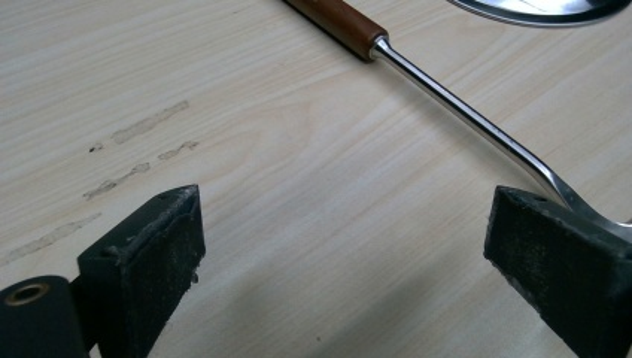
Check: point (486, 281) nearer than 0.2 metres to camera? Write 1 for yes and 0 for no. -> 1
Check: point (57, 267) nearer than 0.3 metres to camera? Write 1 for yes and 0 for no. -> 1
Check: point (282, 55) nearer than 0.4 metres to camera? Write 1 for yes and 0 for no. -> 1
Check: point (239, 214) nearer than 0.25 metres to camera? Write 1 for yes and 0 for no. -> 1
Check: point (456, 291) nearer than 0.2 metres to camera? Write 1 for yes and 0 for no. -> 1
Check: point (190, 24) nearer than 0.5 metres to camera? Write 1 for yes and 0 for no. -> 1
